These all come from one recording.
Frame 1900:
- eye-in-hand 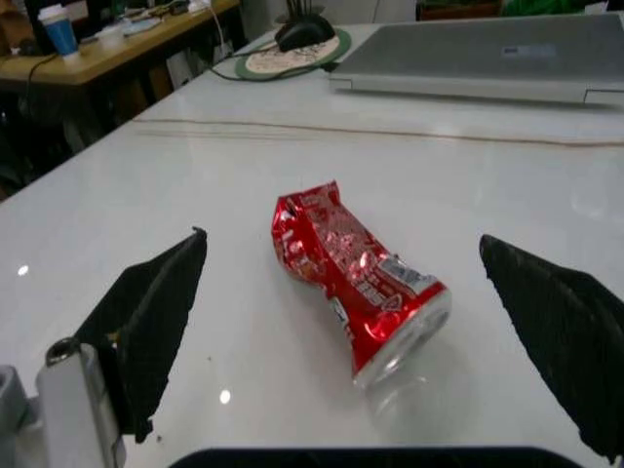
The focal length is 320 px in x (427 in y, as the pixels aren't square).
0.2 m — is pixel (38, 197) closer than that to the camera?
No
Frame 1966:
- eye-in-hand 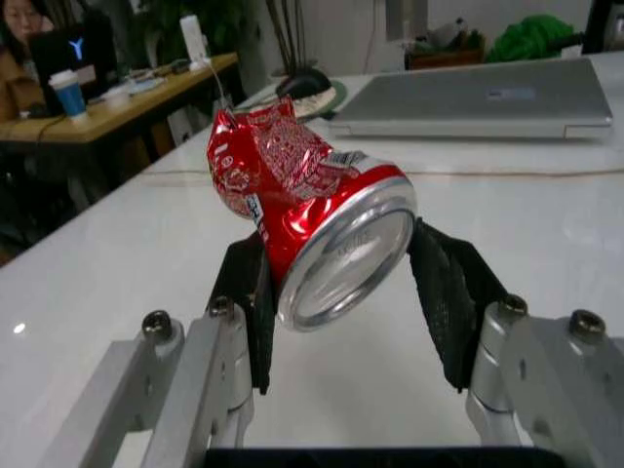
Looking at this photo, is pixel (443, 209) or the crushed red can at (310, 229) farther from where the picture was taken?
Pixel (443, 209)
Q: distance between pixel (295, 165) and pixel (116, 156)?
About 1.207 m
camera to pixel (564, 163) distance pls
About 0.292 m
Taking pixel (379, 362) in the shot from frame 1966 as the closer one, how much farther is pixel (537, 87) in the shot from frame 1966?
About 0.183 m
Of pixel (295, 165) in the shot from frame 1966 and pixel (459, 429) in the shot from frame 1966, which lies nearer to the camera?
Pixel (295, 165) in the shot from frame 1966
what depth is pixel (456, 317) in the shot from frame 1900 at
About 0.182 m
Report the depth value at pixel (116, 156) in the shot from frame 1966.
About 1.106 m
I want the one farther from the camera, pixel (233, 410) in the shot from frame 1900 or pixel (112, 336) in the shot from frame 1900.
Pixel (233, 410) in the shot from frame 1900
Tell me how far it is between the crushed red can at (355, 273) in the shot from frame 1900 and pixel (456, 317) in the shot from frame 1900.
About 0.071 m
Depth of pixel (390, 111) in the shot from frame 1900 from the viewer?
About 0.357 m
